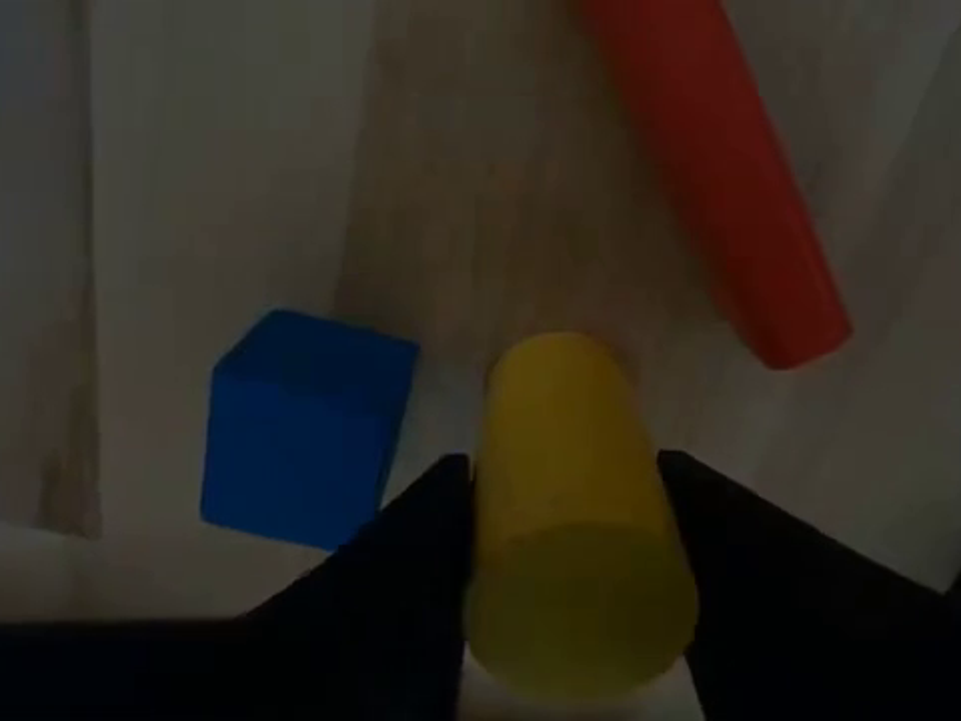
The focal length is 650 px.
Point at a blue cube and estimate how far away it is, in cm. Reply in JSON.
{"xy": [309, 393], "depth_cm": 9.9}
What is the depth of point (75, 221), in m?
0.117
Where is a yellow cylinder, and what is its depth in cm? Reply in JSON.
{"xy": [579, 593], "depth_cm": 7.6}
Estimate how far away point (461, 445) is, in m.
0.136
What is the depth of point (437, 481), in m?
0.089
